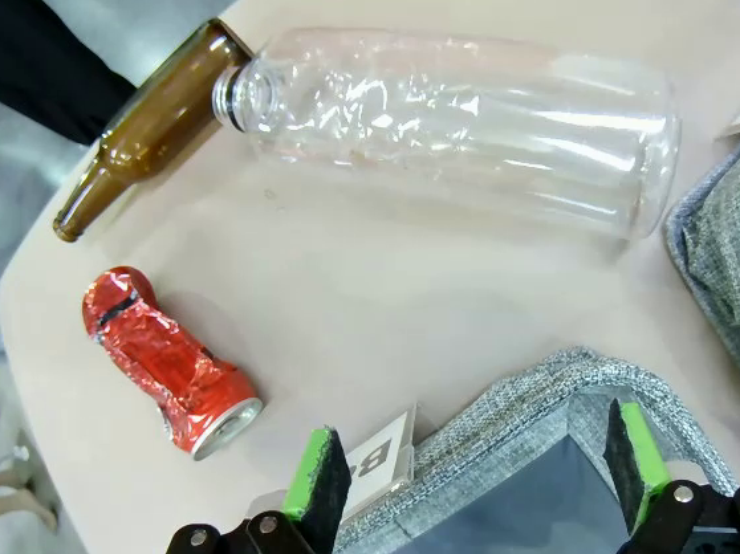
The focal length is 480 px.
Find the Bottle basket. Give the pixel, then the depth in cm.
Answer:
(545, 391), 15.4 cm

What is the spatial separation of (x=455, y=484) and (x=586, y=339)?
97mm

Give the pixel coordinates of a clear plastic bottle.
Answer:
(452, 125)

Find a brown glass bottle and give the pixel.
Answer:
(149, 125)

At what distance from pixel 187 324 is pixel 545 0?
1.007ft

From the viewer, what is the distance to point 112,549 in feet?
0.977

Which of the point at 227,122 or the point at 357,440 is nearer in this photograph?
the point at 357,440

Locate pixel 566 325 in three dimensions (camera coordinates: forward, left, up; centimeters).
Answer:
(22.5, -9.8, -2.4)

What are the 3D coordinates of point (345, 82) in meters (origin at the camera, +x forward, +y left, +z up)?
(0.229, 0.013, 0.098)

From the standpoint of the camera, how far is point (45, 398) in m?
0.339

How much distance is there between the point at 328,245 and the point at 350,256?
15 mm

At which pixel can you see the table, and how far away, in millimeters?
(399, 306), 253 millimeters

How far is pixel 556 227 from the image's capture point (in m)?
0.234

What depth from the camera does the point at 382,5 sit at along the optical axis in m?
0.286

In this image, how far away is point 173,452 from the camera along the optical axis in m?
0.287

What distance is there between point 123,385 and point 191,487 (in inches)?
3.52

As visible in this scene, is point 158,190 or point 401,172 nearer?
point 401,172

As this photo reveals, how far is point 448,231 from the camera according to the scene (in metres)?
0.251

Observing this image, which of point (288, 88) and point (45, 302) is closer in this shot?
point (288, 88)

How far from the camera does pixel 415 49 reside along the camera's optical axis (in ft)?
0.725

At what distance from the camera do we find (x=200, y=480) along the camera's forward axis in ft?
0.912
